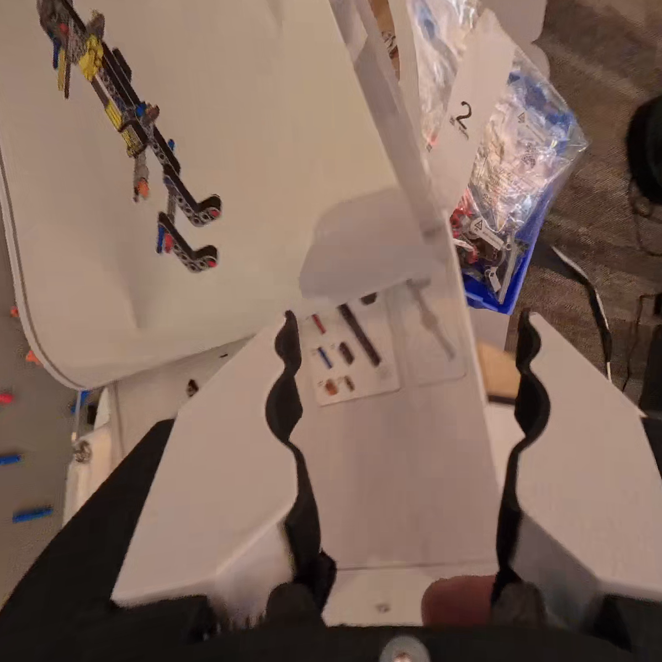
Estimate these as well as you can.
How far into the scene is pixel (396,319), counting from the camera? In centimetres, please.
17.9 centimetres
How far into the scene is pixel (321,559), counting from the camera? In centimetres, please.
18.5 centimetres
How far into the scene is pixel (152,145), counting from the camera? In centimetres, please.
19.2 centimetres
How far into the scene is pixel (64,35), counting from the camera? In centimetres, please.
19.9 centimetres
